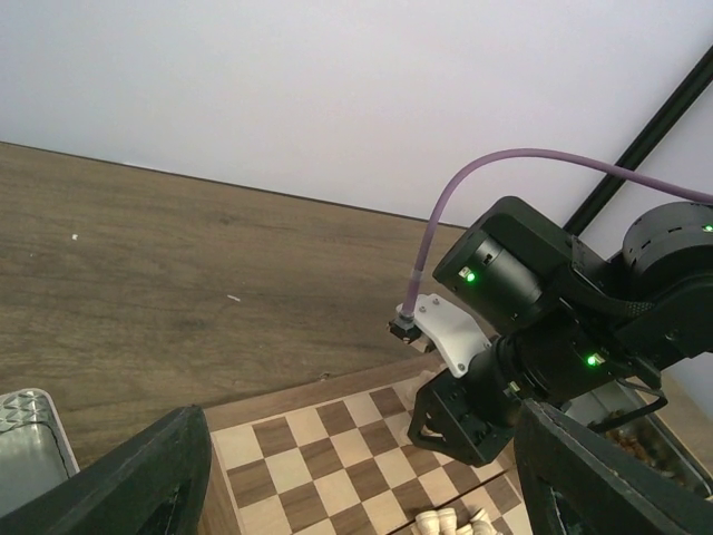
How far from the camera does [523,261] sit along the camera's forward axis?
0.255 m

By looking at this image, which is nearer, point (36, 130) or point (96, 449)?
point (96, 449)

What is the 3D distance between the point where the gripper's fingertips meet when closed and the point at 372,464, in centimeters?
31.2

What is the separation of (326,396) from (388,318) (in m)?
0.181

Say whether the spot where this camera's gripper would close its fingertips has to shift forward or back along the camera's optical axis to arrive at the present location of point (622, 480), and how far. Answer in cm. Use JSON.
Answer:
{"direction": "back", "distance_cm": 3.6}

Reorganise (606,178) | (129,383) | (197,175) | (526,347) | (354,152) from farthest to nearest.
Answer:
1. (606,178)
2. (354,152)
3. (197,175)
4. (129,383)
5. (526,347)

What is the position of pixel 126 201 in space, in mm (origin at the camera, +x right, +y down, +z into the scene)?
(-296, -89, 547)

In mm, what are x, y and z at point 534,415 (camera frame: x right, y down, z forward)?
(34, 28, 86)

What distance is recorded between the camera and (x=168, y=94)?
584 mm

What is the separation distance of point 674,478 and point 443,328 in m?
0.407

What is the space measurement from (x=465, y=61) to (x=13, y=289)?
2.126 ft

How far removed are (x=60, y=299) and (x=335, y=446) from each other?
293 mm

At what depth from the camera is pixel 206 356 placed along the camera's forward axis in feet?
1.391

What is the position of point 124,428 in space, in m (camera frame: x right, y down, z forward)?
(-0.189, 0.125, 0.345)

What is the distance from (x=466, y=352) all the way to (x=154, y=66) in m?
0.526

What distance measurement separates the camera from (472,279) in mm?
260

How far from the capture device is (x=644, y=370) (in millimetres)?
234

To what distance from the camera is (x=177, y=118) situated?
24.03 inches

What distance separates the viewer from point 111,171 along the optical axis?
0.581 m

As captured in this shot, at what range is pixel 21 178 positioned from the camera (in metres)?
0.506

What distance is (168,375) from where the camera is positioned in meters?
0.394

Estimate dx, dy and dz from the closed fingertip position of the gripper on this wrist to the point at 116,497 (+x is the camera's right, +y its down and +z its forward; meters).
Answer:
(-0.035, -0.003, -0.034)

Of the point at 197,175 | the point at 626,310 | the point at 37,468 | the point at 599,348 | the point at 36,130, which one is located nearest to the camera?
the point at 626,310

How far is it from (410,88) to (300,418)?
1.710ft

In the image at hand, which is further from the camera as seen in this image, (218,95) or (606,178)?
(606,178)

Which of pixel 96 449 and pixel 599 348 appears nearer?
pixel 599 348

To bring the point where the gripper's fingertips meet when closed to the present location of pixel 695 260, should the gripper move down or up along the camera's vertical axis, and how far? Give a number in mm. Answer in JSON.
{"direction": "up", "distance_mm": 40}
